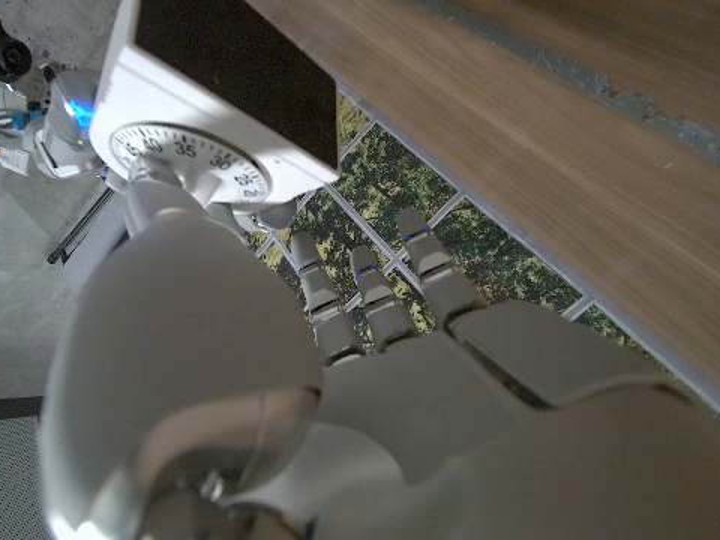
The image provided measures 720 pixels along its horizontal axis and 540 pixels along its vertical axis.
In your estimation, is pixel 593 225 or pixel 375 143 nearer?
pixel 593 225

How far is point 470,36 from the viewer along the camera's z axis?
28.7 cm

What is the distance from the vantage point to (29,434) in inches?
44.19

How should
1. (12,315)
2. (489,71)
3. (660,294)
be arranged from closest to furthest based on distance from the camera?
(489,71) → (660,294) → (12,315)

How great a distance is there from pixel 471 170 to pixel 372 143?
0.619 ft

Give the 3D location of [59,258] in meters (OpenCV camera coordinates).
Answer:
(-0.943, -0.033, 0.918)

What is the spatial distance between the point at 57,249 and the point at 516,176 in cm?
118.2

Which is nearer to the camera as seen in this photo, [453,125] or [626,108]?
[626,108]

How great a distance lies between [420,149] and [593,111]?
0.324 m

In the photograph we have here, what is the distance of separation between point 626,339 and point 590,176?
0.743ft

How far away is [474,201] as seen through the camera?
518 millimetres

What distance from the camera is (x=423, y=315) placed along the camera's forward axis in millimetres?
503

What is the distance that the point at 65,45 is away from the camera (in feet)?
2.108

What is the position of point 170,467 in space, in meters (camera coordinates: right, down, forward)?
(-0.026, 0.025, 0.041)

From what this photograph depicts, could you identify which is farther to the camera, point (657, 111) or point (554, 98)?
point (554, 98)

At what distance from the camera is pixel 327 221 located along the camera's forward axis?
23.11 inches

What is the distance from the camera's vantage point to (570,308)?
0.452m

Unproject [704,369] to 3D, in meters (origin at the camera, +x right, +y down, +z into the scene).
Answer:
(0.341, 0.093, 0.391)

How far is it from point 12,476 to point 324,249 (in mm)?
1458

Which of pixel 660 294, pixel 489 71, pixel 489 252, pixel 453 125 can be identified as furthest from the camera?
pixel 489 252

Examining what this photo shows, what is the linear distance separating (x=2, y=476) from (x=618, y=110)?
5.873 feet

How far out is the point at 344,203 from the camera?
22.96 inches

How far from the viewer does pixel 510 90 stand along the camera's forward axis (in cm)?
30.0
